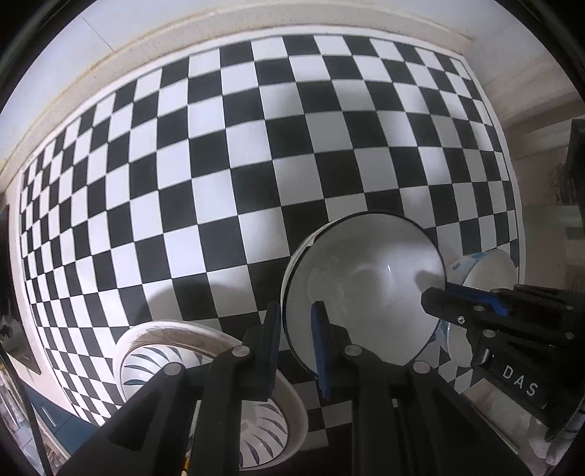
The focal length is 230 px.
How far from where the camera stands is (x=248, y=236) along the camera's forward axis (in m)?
0.219

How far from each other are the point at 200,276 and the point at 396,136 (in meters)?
0.273

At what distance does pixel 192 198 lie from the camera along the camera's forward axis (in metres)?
0.212

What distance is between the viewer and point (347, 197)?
0.222 m

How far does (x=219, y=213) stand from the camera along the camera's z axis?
0.215m

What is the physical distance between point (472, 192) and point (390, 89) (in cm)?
18.0

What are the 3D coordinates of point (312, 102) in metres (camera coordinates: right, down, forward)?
(0.021, -0.164, 0.213)

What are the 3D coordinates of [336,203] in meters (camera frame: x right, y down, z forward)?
(0.044, -0.046, 0.222)

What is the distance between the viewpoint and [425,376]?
0.205 feet

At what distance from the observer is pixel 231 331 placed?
22.4cm

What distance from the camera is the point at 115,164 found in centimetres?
20.1

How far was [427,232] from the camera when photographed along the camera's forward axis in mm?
232

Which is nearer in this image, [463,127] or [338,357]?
[338,357]

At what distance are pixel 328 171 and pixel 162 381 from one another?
0.722 ft

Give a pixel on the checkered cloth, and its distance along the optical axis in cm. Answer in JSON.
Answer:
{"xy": [219, 165], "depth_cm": 21.2}

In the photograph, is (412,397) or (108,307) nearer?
(412,397)

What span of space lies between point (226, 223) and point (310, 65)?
0.221 metres

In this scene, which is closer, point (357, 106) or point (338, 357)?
point (338, 357)
